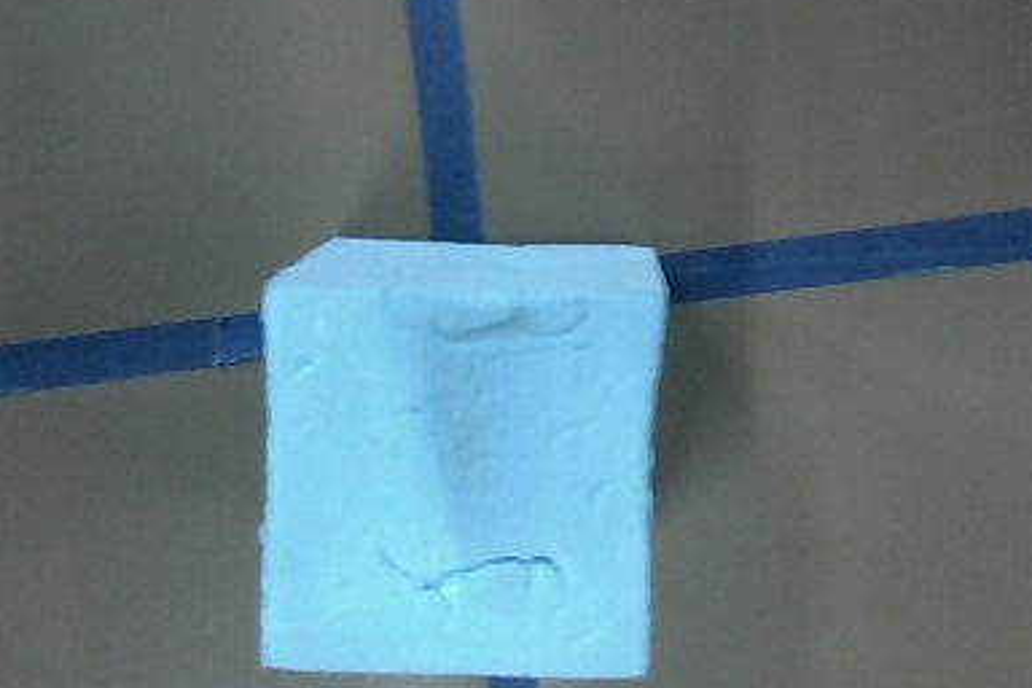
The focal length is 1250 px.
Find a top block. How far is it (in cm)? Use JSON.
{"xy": [463, 391], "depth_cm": 18.2}
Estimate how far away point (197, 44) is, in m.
0.236
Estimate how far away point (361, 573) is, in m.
0.189
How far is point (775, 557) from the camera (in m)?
0.247
